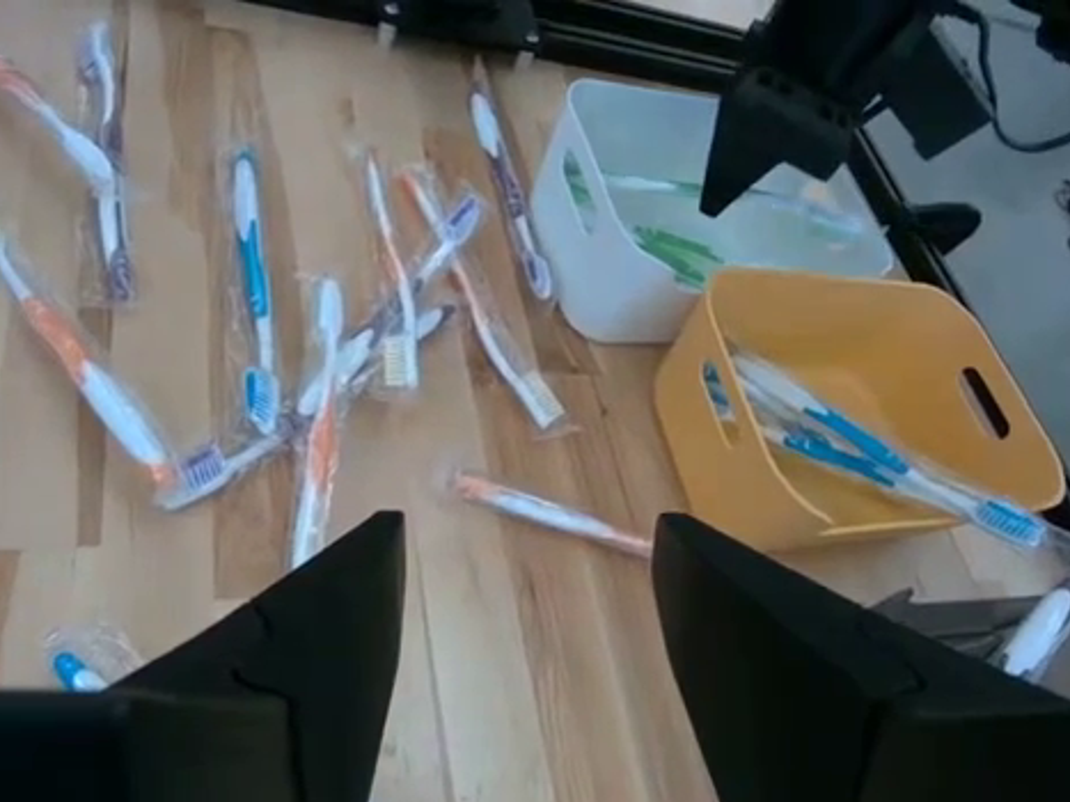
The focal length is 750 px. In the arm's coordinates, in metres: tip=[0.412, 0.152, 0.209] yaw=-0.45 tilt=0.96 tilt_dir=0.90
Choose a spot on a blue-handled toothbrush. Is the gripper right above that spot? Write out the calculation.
Blue-handled toothbrush: at (260, 379)
Spot straight below the gripper: (315, 755)
Gap right in the image ≈ -0.046 m
Gap up in the image ≈ 0.154 m
Image right, in the arm's axes = (cos(yaw), sin(yaw)) = (cos(-0.45), sin(-0.45)) = (0.900, -0.435)
Image up, in the arm's axes = (-sin(yaw), cos(yaw)) = (0.435, 0.900)
Move = gap right × image right + gap up × image up = -0.046 × (0.900, -0.435) + 0.154 × (0.435, 0.900) = (0.026, 0.159) m
Target = tip + move = (0.412, 0.152) + (0.026, 0.159) = (0.438, 0.311) m
Length of the move = √(0.026² + 0.159²) = 0.161 m
Lined up (within 0.02 m)? 0.161 ≥ 0.02, so no
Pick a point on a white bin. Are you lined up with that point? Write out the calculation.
White bin: at (631, 134)
Spot straight below the gripper: (315, 755)
Gap right in the image ≈ 0.153 m
Gap up in the image ≈ 0.366 m
Image right, in the arm's axes = (cos(yaw), sin(yaw)) = (cos(-0.45), sin(-0.45)) = (0.900, -0.435)
Image up, in the arm's axes = (-sin(yaw), cos(yaw)) = (0.435, 0.900)
Move = gap right × image right + gap up × image up = 0.153 × (0.900, -0.435) + 0.366 × (0.435, 0.900) = (0.297, 0.263) m
Target = tip + move = (0.412, 0.152) + (0.297, 0.263) = (0.709, 0.415) m
Length of the move = √(0.297² + 0.263²) = 0.397 m
Lined up (within 0.02 m)? 0.397 ≥ 0.02, so no
